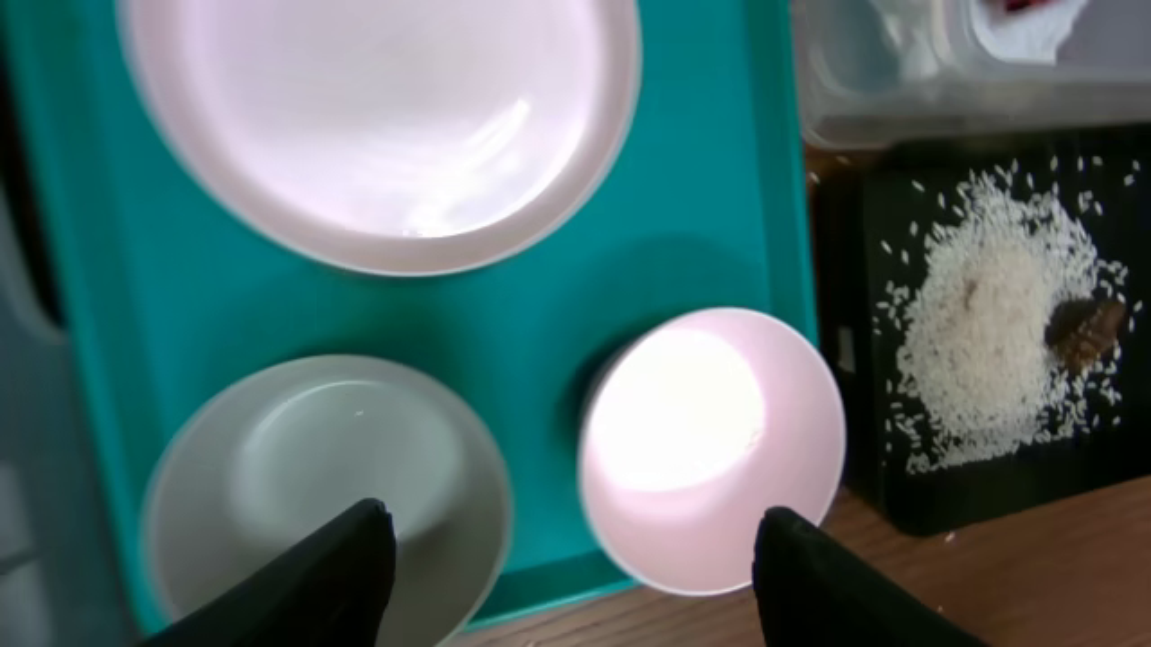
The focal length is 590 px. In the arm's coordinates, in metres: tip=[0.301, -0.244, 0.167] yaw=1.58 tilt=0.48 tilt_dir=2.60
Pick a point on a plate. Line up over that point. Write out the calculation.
Plate: pixel (380, 110)
Where the gripper would land: (473, 381)
Offset right in the image ≈ -0.040 m
Offset up in the image ≈ 0.113 m
Image right, in the arm's axes = (cos(yaw), sin(yaw)) = (cos(1.58), sin(1.58)) = (-0.009, 1.000)
Image up, in the arm's axes = (-sin(yaw), cos(yaw)) = (-1.000, -0.009)
Move = offset right × image right + offset up × image up = -0.040 × (-0.009, 1.000) + 0.113 × (-1.000, -0.009) = (-0.113, -0.041) m
New position = tip + move = (0.301, -0.244) + (-0.113, -0.041) = (0.188, -0.285) m
Distance to move = √((-0.113)² + (-0.041)²) = 0.120 m
Lined up already (within 0.02 m)? 0.120 ≥ 0.02, so no
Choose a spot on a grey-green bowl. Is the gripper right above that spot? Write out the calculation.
Grey-green bowl: pixel (315, 477)
Where the gripper would land: (473, 381)
Offset right in the image ≈ -0.065 m
Offset up in the image ≈ -0.037 m
Image right, in the arm's axes = (cos(yaw), sin(yaw)) = (cos(1.58), sin(1.58)) = (-0.009, 1.000)
Image up, in the arm's axes = (-sin(yaw), cos(yaw)) = (-1.000, -0.009)
Move = offset right × image right + offset up × image up = -0.065 × (-0.009, 1.000) + (-0.037) × (-1.000, -0.009) = (0.038, -0.065) m
New position = tip + move = (0.301, -0.244) + (0.038, -0.065) = (0.339, -0.309) m
Distance to move = √(0.038² + (-0.065)²) = 0.075 m
Lined up (within 0.02 m)? 0.075 ≥ 0.02, so no
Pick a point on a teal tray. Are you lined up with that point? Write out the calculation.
Teal tray: pixel (693, 236)
Where the gripper would land: (473, 381)
Offset right in the image ≈ 0.102 m
Offset up in the image ≈ 0.068 m
Image right, in the arm's axes = (cos(yaw), sin(yaw)) = (cos(1.58), sin(1.58)) = (-0.009, 1.000)
Image up, in the arm's axes = (-sin(yaw), cos(yaw)) = (-1.000, -0.009)
Move = offset right × image right + offset up × image up = 0.102 × (-0.009, 1.000) + 0.068 × (-1.000, -0.009) = (-0.069, 0.101) m
New position = tip + move = (0.301, -0.244) + (-0.069, 0.101) = (0.232, -0.143) m
Distance to move = √((-0.069)² + 0.101²) = 0.122 m
Lined up (within 0.02 m)? 0.122 ≥ 0.02, so no
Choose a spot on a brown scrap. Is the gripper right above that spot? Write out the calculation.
Brown scrap: pixel (1085, 326)
Where the gripper would land: (473, 381)
Offset right in the image ≈ 0.325 m
Offset up in the image ≈ 0.027 m
Image right, in the arm's axes = (cos(yaw), sin(yaw)) = (cos(1.58), sin(1.58)) = (-0.009, 1.000)
Image up, in the arm's axes = (-sin(yaw), cos(yaw)) = (-1.000, -0.009)
Move = offset right × image right + offset up × image up = 0.325 × (-0.009, 1.000) + 0.027 × (-1.000, -0.009) = (-0.030, 0.325) m
New position = tip + move = (0.301, -0.244) + (-0.030, 0.325) = (0.271, 0.081) m
Distance to move = √((-0.030)² + 0.325²) = 0.326 m
Lined up (within 0.02 m)? 0.326 ≥ 0.02, so no
